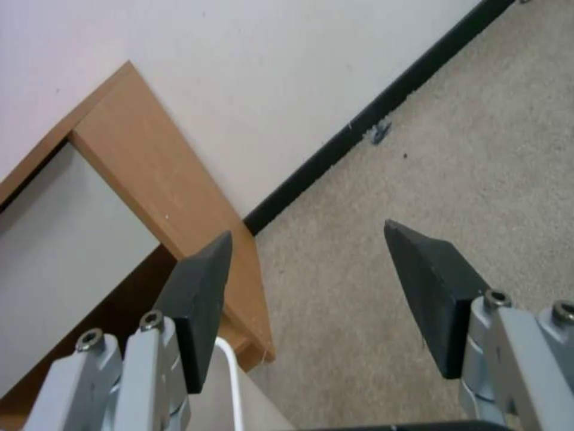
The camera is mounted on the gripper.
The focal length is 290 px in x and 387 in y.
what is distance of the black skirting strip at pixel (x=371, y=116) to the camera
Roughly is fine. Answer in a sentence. I'd say 84 cm.
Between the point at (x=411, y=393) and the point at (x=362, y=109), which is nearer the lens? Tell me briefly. Looks like the point at (x=411, y=393).
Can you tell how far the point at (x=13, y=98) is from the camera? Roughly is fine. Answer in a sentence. It's roughly 61 cm from the lens.
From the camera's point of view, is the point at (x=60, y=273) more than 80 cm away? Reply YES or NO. NO
